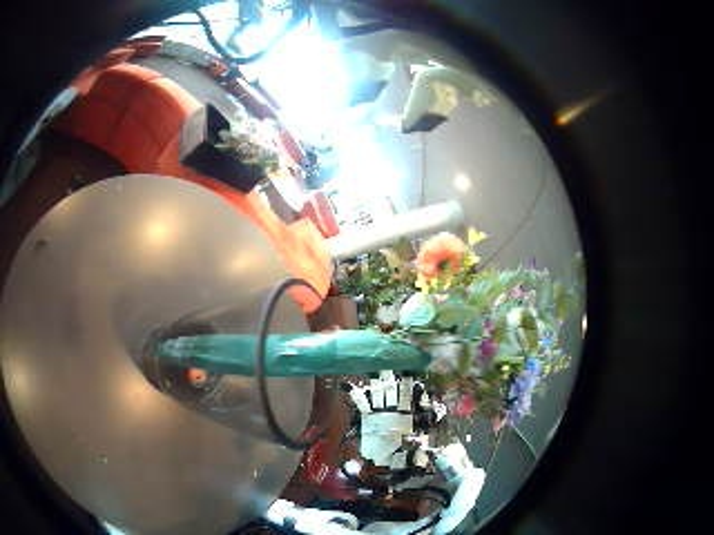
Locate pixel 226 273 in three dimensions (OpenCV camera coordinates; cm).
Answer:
(-15.0, -5.7, 37.9)

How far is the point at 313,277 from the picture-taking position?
190.2cm

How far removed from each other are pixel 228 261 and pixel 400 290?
2.48 m

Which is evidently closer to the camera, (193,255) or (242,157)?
(193,255)

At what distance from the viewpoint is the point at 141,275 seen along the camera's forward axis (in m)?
0.21

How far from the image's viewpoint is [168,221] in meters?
0.27

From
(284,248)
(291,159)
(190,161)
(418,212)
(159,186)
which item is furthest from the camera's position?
(291,159)

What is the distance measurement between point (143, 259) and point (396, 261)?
580.0 centimetres

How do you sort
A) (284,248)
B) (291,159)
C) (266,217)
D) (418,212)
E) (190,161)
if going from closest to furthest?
1. (190,161)
2. (284,248)
3. (266,217)
4. (418,212)
5. (291,159)

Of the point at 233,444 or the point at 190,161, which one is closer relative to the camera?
the point at 233,444

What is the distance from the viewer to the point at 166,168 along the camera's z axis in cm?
38.0

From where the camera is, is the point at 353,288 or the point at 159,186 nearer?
the point at 159,186

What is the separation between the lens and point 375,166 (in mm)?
3651

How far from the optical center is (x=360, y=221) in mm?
4818

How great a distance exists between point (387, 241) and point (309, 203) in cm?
164.3

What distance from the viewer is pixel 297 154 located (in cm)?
273.7

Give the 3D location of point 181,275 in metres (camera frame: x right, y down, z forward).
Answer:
(-0.204, -0.041, 0.281)

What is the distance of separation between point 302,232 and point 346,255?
1463 millimetres

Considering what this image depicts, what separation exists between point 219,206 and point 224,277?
0.682ft

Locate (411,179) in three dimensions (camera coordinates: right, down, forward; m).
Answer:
(3.243, -3.146, 3.195)

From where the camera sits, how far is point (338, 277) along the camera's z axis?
3.86 metres

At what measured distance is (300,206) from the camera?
190.6cm

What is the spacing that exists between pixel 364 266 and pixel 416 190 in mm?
2717
